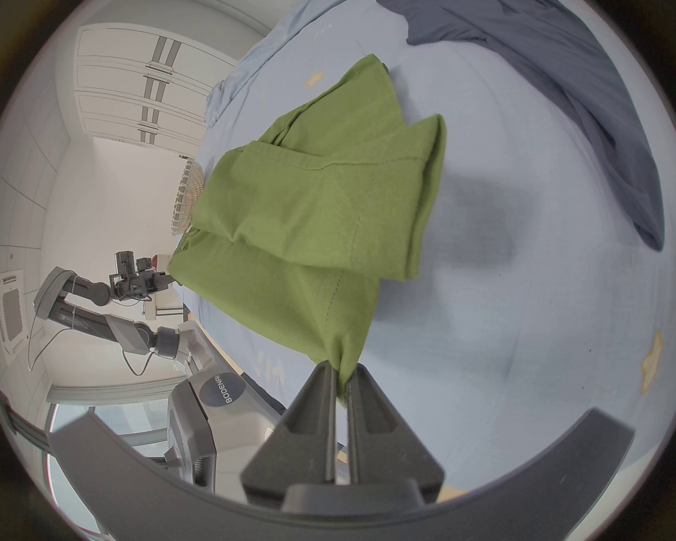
Operator: Next: point (263,193) or point (196,341), which is closer to the camera? Tell me briefly.
Robot: Pretty sure it's point (263,193).
Operator: How far is point (275,125) from point (196,341) in inches? Tell me briefly.
Robot: roughly 19.2 inches
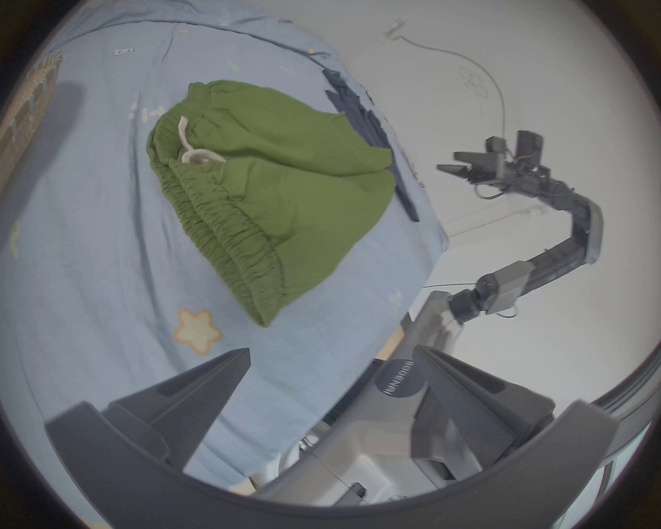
Operator: How far is point (196,213) from point (256,302) in inches? Tell me briefly.
Robot: roughly 3.1 inches
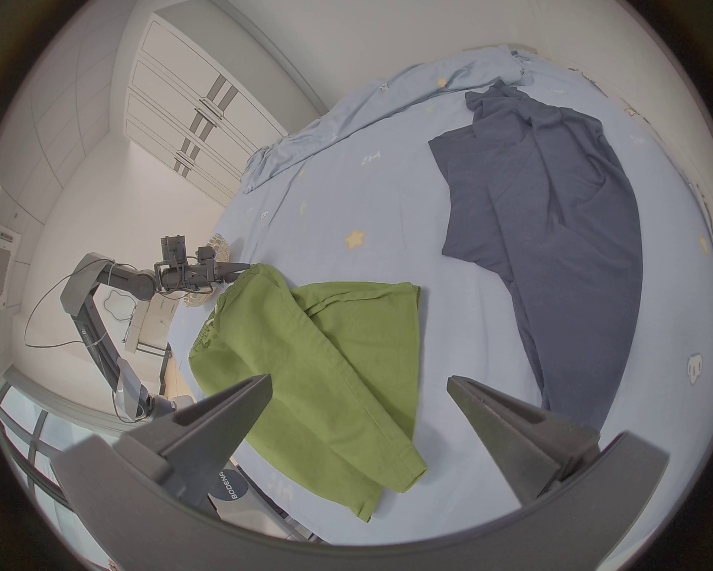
Operator: How far is point (390,242) from point (422,171) in inches? Tell me briefly.
Robot: roughly 6.0 inches
